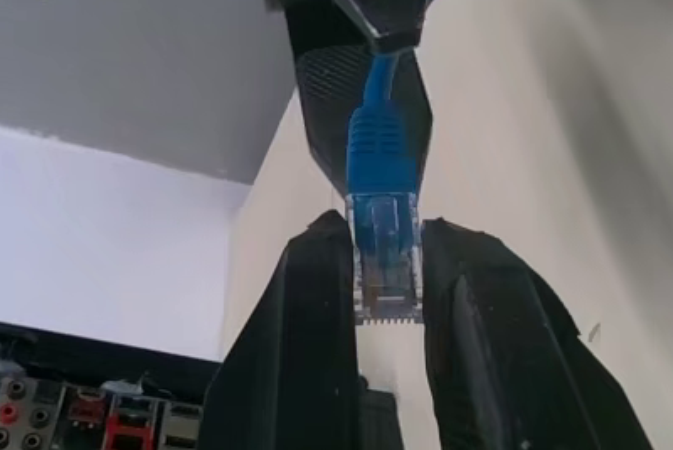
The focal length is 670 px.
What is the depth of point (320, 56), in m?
0.156
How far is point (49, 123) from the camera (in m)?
0.845
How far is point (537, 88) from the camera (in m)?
0.261
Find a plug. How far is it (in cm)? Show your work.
Position in the image: (382, 231)
Opposite edges: (347, 213), (416, 210)
Size in the image = sqrt((416 - 347)^2 + (213 - 210)^2) = 69 px
Real size: about 1.0 cm
Distance from the camera = focal length * real size / size in the image = 670 * 1.0 / 69 = 9.7 cm
